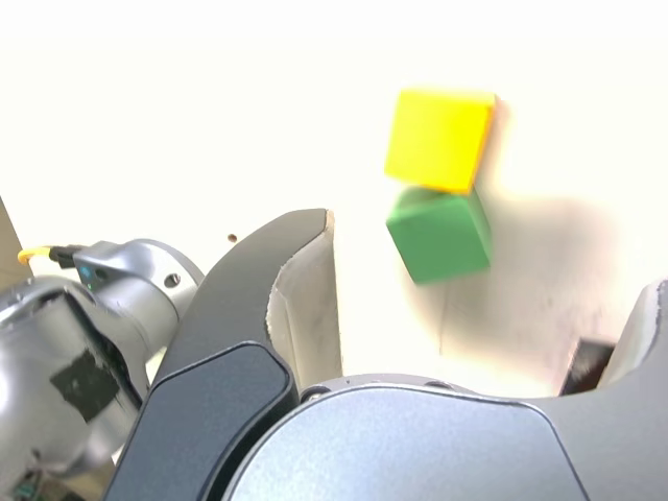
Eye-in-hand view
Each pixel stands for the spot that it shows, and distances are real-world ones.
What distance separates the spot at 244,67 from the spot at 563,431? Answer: 234 mm
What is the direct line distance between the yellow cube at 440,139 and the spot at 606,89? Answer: 78 mm
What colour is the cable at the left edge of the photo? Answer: The cable at the left edge is yellow.
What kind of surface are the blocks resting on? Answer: A plain, pale, brightly lit surface
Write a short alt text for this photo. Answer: A robot gripper's view of a yellow cube and a green cube close together on a pale surface.
